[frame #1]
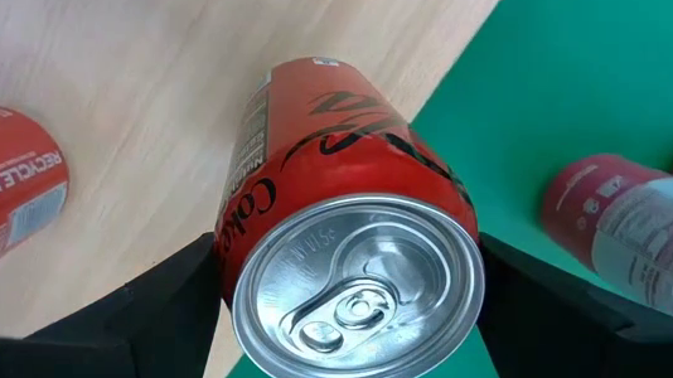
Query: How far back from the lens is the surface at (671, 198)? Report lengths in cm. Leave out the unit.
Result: 19.6
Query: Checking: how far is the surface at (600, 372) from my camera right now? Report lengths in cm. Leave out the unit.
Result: 6.5
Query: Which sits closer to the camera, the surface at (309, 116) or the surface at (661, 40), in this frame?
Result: surface at (309, 116)
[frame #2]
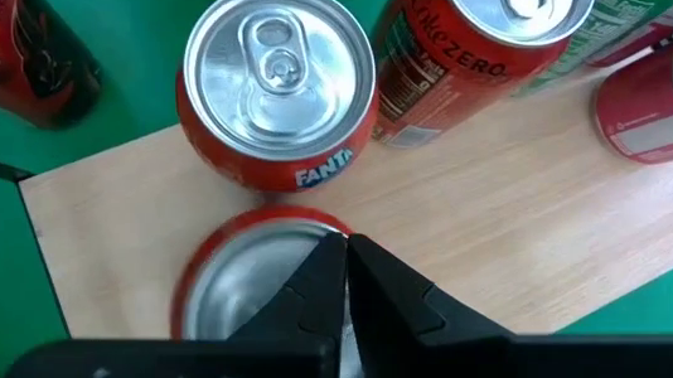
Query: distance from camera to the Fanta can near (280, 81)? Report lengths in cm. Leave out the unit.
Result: 11.5
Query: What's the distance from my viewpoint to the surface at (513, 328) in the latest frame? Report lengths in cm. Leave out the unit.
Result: 24.4
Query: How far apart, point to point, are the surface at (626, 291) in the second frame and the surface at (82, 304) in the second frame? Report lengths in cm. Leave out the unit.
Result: 31.4
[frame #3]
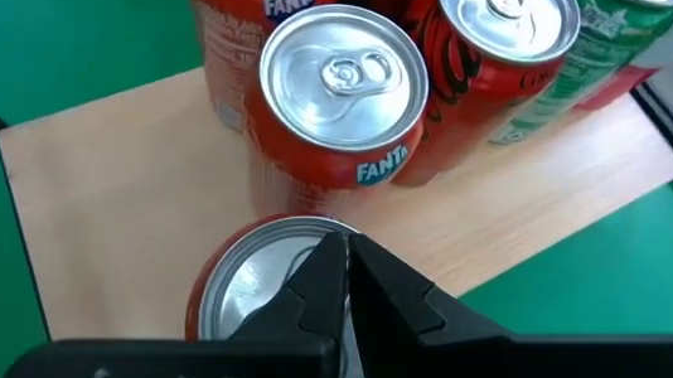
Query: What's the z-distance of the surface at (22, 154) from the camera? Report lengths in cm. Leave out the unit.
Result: 22.2
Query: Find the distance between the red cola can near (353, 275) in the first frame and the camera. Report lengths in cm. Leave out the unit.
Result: 9.1
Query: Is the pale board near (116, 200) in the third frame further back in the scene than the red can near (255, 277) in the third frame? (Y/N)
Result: Y.
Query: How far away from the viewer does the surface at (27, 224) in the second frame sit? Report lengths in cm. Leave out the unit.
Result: 24.3
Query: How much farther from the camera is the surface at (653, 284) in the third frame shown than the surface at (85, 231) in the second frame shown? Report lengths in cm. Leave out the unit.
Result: 10.4
